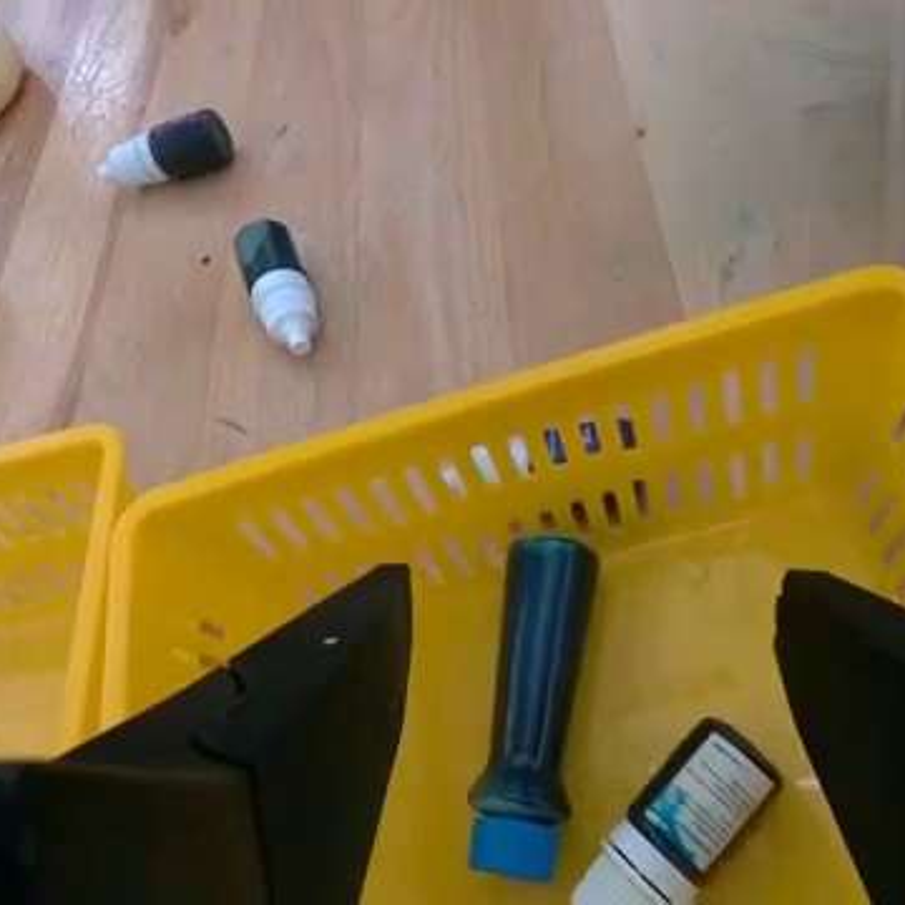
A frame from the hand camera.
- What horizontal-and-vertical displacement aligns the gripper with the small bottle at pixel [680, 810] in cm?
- Go 1.9 cm to the right and 5.1 cm down.
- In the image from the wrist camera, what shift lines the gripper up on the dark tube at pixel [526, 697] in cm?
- 0.8 cm to the left and 4.3 cm down, roughly.
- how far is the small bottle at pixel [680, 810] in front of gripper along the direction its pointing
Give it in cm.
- I'd say 1.5 cm.
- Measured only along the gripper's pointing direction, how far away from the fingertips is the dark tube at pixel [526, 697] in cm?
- Around 3.6 cm forward.
